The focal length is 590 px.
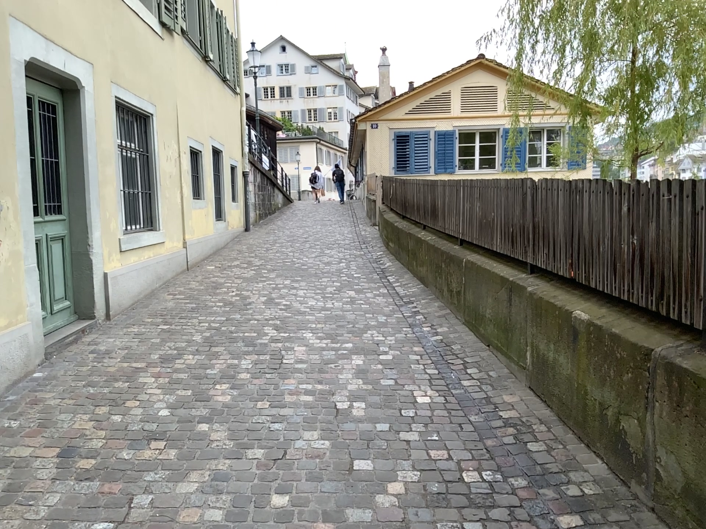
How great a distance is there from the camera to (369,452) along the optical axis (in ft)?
9.86

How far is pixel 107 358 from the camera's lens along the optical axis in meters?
4.36

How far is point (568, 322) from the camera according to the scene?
10.5ft

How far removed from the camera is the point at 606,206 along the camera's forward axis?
292 cm

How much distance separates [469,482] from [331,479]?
2.10 feet

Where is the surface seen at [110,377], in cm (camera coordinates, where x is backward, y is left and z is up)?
(-395, 160, -76)

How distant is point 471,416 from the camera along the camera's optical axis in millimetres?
3436

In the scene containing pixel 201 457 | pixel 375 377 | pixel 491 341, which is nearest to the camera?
pixel 201 457

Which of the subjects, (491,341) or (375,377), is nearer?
(375,377)

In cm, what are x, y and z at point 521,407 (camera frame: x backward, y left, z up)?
(-352, -104, -86)

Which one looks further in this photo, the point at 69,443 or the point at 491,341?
the point at 491,341

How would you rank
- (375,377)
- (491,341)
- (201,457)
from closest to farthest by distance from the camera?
(201,457)
(375,377)
(491,341)

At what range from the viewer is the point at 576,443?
305cm

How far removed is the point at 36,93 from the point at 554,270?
13.3 feet

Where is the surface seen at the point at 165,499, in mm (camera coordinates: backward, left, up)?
(-2543, 787, -1014)

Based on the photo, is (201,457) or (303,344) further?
(303,344)

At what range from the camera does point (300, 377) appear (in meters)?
4.07

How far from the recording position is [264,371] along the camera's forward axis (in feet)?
13.7

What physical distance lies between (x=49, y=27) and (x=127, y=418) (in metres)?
3.40

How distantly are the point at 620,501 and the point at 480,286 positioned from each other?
2.52m

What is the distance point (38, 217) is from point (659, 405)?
4.28m

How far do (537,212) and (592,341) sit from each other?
1.14 m

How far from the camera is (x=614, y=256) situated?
2854 mm
